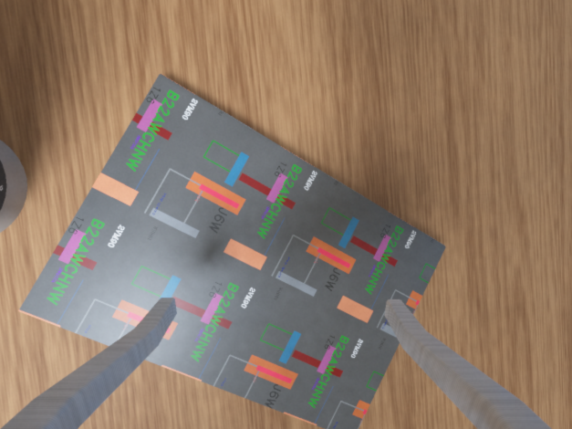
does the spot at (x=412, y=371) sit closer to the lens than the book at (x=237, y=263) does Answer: no
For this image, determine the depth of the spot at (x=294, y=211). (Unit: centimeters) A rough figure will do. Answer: 18 cm
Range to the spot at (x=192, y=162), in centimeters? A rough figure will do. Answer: 17 cm
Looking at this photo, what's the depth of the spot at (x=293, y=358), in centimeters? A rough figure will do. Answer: 19 cm
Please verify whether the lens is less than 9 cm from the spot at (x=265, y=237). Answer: no
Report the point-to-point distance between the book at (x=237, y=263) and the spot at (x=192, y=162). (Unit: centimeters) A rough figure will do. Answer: 7 cm
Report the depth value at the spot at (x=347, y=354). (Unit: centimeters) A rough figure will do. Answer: 19 cm
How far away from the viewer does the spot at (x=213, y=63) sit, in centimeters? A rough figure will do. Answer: 18 cm
